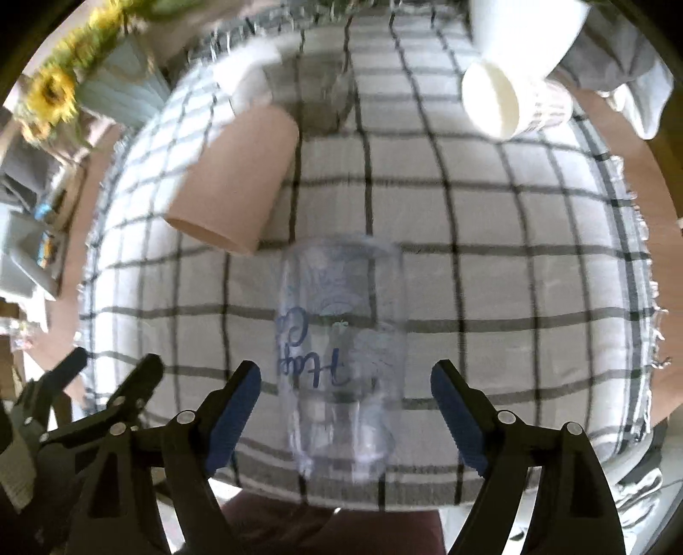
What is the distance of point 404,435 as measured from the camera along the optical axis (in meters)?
0.16

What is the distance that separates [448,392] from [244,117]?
0.21 meters

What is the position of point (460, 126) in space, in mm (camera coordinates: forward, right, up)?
(181, 102, 148)

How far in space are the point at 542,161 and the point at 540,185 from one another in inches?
1.19

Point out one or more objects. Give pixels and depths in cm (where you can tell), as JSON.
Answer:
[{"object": "clear plastic cup", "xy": [342, 354]}, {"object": "paper cup", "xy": [508, 103], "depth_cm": 12.9}, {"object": "checked tablecloth", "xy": [491, 278], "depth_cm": 16.2}]

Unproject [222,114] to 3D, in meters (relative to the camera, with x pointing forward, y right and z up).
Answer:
(0.232, -0.144, 0.212)

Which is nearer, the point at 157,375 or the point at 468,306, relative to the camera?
the point at 157,375

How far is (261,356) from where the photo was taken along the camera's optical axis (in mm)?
183

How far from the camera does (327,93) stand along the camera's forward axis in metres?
0.15

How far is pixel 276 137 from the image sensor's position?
0.16 m

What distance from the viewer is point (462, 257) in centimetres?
16.7

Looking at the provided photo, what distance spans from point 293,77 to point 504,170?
18.8cm

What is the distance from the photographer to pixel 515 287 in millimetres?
157

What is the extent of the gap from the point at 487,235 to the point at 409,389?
0.396 feet

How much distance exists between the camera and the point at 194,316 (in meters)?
0.20

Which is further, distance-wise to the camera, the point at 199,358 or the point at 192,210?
the point at 199,358

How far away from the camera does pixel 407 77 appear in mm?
198

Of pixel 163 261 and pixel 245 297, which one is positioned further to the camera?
pixel 163 261
